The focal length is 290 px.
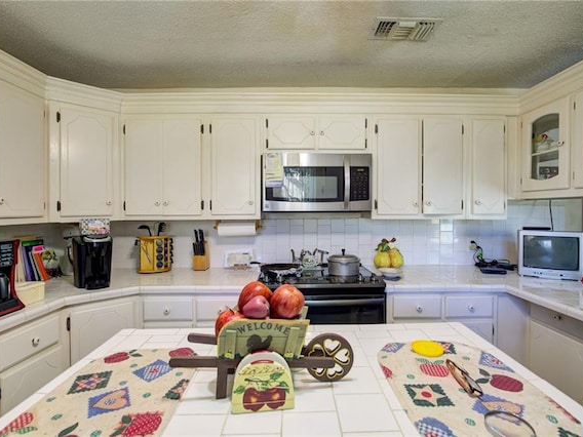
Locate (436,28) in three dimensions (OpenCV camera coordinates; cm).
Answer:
(86, -112, 168)

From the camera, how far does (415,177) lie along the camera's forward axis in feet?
7.38

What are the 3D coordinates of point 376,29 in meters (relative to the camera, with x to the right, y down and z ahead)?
(0.50, -1.11, 1.68)

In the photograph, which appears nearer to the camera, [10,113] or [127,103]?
[10,113]

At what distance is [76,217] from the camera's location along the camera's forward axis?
2103mm

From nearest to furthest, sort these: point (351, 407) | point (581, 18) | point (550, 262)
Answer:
1. point (351, 407)
2. point (581, 18)
3. point (550, 262)

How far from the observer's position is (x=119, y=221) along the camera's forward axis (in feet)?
8.13

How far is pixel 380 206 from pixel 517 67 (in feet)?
4.80

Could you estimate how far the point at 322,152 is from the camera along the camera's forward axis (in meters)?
2.26

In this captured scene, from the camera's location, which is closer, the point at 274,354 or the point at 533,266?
the point at 274,354

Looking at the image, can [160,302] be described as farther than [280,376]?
Yes

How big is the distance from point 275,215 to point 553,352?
2025 millimetres

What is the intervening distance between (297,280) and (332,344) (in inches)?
43.0

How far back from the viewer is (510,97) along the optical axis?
2.21m

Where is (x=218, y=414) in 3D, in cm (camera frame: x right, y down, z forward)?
(-17, 47, 70)

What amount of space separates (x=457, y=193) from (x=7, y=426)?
2.59 metres

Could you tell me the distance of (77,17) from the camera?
1662 millimetres

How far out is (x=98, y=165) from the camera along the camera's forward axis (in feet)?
7.12

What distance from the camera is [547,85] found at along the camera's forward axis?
195 cm

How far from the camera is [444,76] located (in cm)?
228

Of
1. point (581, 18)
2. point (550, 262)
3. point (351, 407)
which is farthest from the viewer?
point (550, 262)

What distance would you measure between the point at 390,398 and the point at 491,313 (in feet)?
5.37

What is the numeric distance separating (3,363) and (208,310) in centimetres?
98
